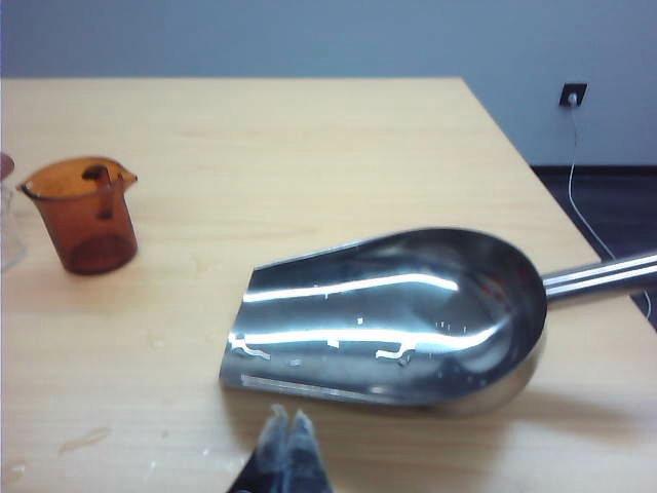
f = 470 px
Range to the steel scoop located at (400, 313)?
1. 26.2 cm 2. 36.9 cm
1.
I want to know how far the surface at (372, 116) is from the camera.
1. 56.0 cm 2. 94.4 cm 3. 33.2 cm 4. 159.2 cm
1.
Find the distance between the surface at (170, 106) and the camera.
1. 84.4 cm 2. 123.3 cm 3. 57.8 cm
3.
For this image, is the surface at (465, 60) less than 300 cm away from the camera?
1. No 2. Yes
2.
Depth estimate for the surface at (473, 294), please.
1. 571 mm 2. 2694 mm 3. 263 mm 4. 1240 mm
3.
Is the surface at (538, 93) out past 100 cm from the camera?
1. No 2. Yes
2.
